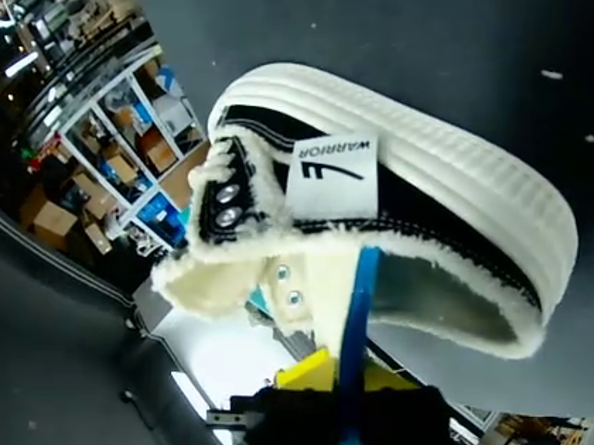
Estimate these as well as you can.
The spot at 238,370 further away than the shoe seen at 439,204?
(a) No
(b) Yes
(b) Yes
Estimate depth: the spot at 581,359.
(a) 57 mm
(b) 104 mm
(b) 104 mm
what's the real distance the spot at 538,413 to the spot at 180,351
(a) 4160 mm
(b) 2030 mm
(a) 4160 mm
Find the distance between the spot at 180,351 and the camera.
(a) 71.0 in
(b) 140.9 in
(b) 140.9 in
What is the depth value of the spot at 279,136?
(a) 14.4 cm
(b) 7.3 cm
(a) 14.4 cm
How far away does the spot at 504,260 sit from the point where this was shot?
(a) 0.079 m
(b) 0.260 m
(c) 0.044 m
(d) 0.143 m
(a) 0.079 m
